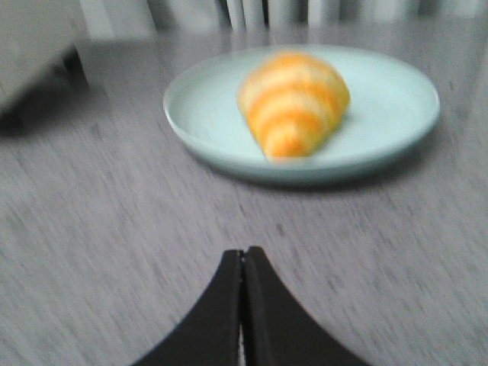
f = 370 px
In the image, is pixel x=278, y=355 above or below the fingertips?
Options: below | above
below
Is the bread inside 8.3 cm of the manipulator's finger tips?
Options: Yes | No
No
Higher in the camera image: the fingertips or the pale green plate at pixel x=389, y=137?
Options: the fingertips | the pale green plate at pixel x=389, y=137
the pale green plate at pixel x=389, y=137
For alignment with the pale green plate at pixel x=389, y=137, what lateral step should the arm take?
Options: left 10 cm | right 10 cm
right 10 cm
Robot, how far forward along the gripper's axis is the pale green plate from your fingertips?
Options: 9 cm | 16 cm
16 cm
